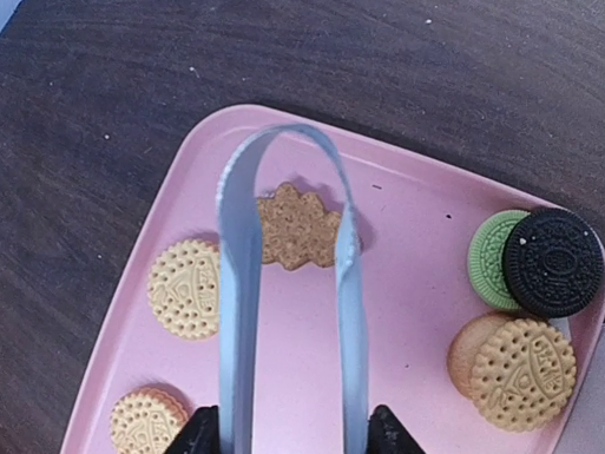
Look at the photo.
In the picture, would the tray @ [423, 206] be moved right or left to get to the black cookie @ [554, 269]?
right

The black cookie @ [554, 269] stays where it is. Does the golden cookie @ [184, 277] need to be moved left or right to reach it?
right

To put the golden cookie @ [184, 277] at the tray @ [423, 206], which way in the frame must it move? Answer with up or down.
up

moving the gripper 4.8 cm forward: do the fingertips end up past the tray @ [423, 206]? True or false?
false

